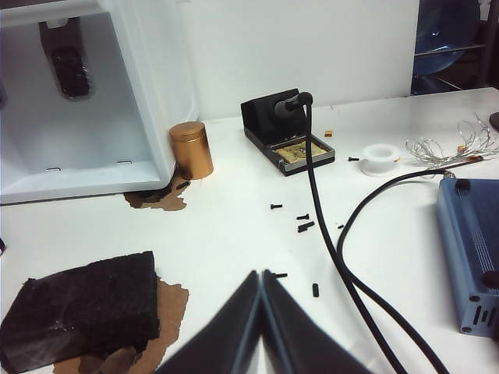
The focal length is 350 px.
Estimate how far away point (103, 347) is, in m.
0.257
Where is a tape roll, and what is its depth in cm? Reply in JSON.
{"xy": [378, 163], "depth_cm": 41.7}
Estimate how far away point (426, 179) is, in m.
0.402
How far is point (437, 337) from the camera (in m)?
0.241
